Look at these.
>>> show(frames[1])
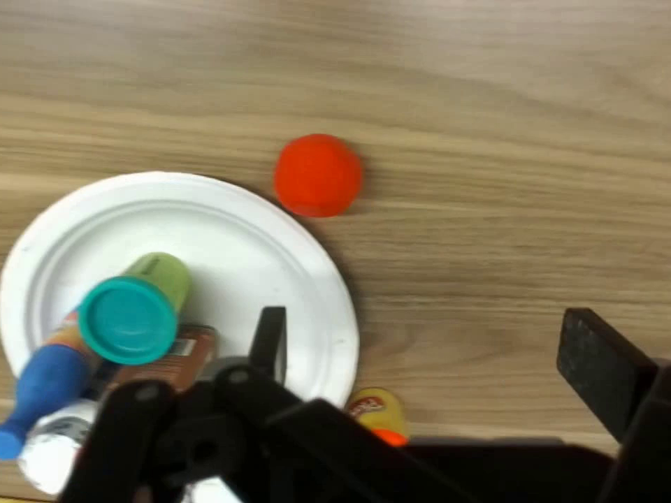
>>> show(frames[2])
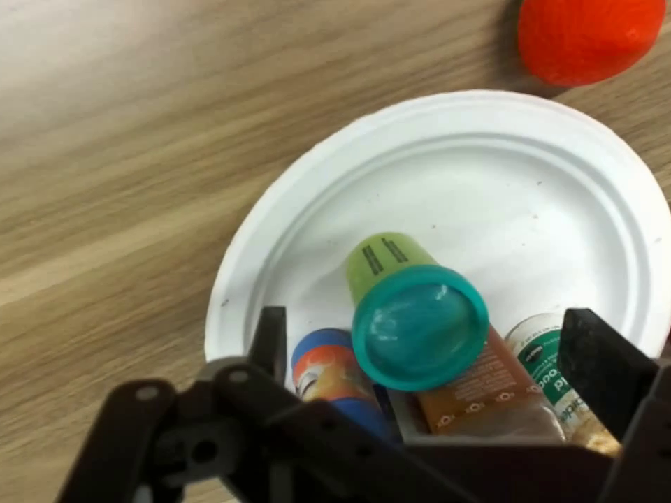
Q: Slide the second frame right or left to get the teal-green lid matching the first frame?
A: Left.
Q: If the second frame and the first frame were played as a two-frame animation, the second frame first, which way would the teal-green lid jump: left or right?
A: Left.
